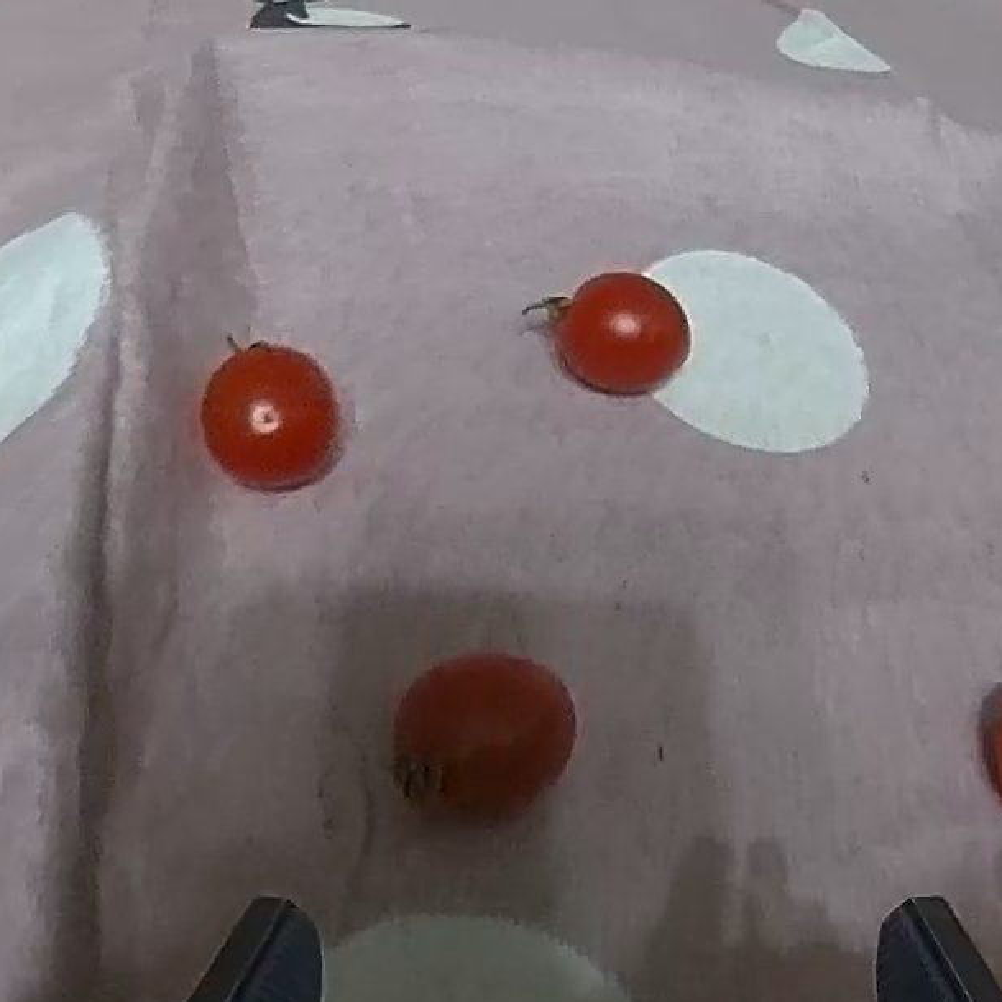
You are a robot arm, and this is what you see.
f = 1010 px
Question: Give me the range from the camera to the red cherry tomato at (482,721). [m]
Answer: 0.159m from the camera.

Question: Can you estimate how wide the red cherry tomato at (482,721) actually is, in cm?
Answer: It's about 2.9cm across.

